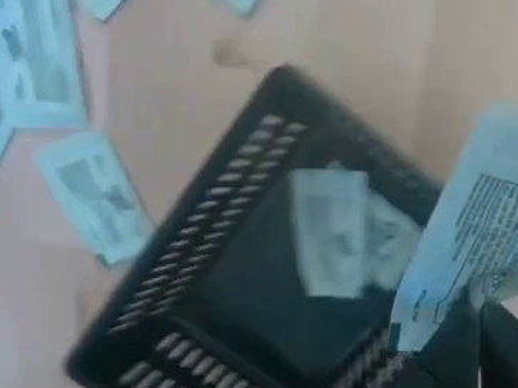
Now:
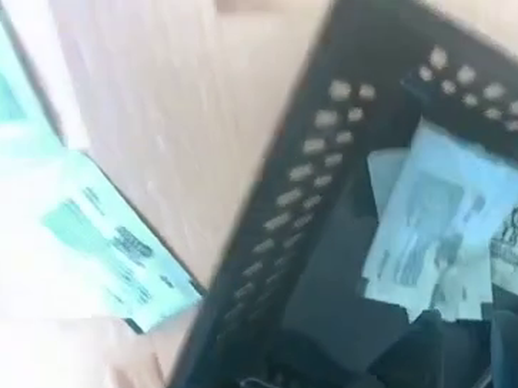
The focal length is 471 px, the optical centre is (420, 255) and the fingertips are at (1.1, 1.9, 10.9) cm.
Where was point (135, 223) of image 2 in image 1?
[125, 184]
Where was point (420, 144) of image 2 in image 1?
[330, 170]
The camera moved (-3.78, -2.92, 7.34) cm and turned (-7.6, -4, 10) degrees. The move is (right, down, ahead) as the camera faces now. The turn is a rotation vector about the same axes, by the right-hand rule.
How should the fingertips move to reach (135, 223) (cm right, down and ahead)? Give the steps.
Same point in image 1: (125, 184)
Lens distortion: small
Corrected for the turn = (125, 184) rotated by (7.6, 4, -10) degrees = (150, 172)
Disparity in y = 172 − 223 = -51 px
Pixels from centre = 172 − 255 = -83 px
Depth = (focal length × move down − pixels from centre × move ahead) ÷ disparity = (471 × (-2.92) − (-83) × 7.34) ÷ (-51) = (-1375.32 − (-609.22)) ÷ (-51) = -766.1 ÷ (-51) = 15.0 cm
Right of the camera = (x − centre x) × depth ÷ focal length = (135 − 420) × 15.0 ÷ 471 = -9.1 cm
Down from the camera = (y − centre y) × depth ÷ focal length = (223 − 255) × 15.0 ÷ 471 = -1.0 cm
From the fingertips = (right, down, depth) − fingertips = (-9.1, -1.0, 15.0) − (1.1, 1.9, 10.9) = (-10.2, -2.9, 4.1) cm
Would the fingertips close on that exact spot? no
